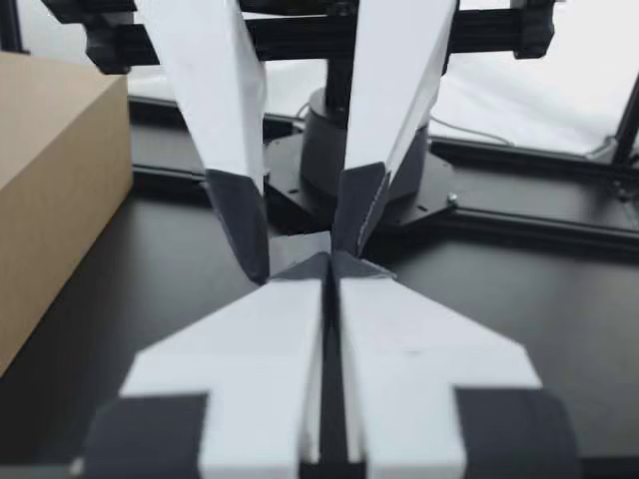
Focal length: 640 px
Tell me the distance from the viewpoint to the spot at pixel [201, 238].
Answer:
22.8 inches
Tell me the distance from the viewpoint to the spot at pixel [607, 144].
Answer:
30.3 inches
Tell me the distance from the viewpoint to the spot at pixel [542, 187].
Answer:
28.6 inches
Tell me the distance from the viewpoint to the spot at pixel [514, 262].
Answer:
23.5 inches
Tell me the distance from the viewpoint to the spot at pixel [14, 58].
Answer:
21.6 inches
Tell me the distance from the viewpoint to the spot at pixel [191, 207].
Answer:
24.4 inches
